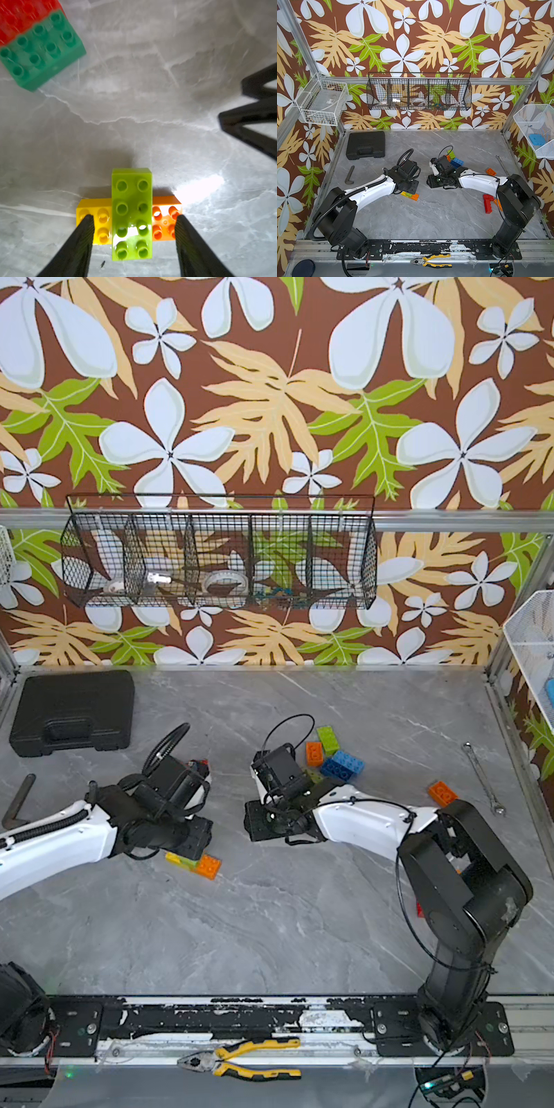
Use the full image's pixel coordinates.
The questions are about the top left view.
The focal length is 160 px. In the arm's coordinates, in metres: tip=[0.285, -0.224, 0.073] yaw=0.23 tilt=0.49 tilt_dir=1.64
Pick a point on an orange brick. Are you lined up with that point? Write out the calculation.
Orange brick: pixel (164, 223)
Where the gripper would land: (131, 208)
Gap right in the picture ~ 0.032 m
Gap up in the picture ~ -0.023 m
Picture right, in the arm's axes = (cos(yaw), sin(yaw)) = (cos(0.23), sin(0.23)) = (0.974, 0.228)
Picture up, in the arm's axes = (-sin(yaw), cos(yaw)) = (-0.228, 0.974)
Move = gap right * picture right + gap up * picture up = 0.032 * (0.974, 0.228) + (-0.023) * (-0.228, 0.974) = (0.036, -0.015) m
New position = tip + move = (0.285, -0.224) + (0.036, -0.015) = (0.321, -0.239) m
Distance to move = sqrt(0.036**2 + (-0.015)**2) = 0.039 m
Lined up (within 0.02 m)? 0.039 >= 0.02, so no
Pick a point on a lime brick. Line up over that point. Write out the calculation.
Lime brick: pixel (131, 208)
Where the gripper would land: (131, 208)
Gap right in the picture ~ 0.001 m
Gap up in the picture ~ 0.000 m
Picture right, in the arm's axes = (cos(yaw), sin(yaw)) = (cos(0.23), sin(0.23)) = (0.974, 0.228)
Picture up, in the arm's axes = (-sin(yaw), cos(yaw)) = (-0.228, 0.974)
Move = gap right * picture right + gap up * picture up = 0.001 * (0.974, 0.228) + 0.000 * (-0.228, 0.974) = (0.001, 0.000) m
New position = tip + move = (0.285, -0.224) + (0.001, 0.000) = (0.286, -0.224) m
Distance to move = sqrt(0.001**2 + 0.000**2) = 0.001 m
Lined up already (within 0.02 m)? 0.001 < 0.02, so yes
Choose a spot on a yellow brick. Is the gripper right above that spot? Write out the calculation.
Yellow brick: pixel (103, 223)
Where the gripper would land: (131, 208)
Gap right in the picture ~ -0.023 m
Gap up in the picture ~ -0.018 m
Picture right, in the arm's axes = (cos(yaw), sin(yaw)) = (cos(0.23), sin(0.23)) = (0.974, 0.228)
Picture up, in the arm's axes = (-sin(yaw), cos(yaw)) = (-0.228, 0.974)
Move = gap right * picture right + gap up * picture up = -0.023 * (0.974, 0.228) + (-0.018) * (-0.228, 0.974) = (-0.018, -0.023) m
New position = tip + move = (0.285, -0.224) + (-0.018, -0.023) = (0.267, -0.247) m
Distance to move = sqrt((-0.018)**2 + (-0.023)**2) = 0.029 m
Lined up (within 0.02 m)? 0.029 >= 0.02, so no
